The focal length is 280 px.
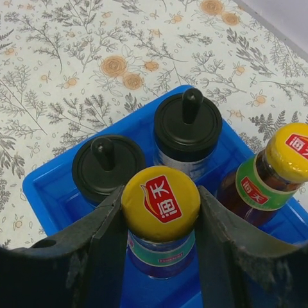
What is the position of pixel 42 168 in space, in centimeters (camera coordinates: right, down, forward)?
(-10.5, 1.4, 26.3)

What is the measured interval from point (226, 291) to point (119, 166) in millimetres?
171

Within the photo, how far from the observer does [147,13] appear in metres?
0.461

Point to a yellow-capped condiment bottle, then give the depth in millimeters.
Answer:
[160, 200], 112 millimeters

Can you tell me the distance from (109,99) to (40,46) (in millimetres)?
149

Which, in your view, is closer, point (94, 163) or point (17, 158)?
point (94, 163)

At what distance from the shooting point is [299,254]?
0.037m

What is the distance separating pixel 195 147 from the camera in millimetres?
240

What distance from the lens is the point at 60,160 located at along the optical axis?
26.6 centimetres

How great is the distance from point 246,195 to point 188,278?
5.83 inches

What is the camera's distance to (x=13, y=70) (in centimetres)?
41.7

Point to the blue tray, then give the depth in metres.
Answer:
(42, 192), 0.271 metres

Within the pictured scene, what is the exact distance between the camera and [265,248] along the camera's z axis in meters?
0.066

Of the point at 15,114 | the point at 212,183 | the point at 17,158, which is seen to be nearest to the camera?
the point at 212,183

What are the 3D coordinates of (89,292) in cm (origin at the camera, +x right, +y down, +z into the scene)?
(-1.5, 3.3, 6.6)

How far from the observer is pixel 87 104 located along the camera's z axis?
391 millimetres

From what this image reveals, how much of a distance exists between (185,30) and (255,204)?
344mm

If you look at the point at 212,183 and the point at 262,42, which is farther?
the point at 262,42

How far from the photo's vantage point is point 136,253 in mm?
146
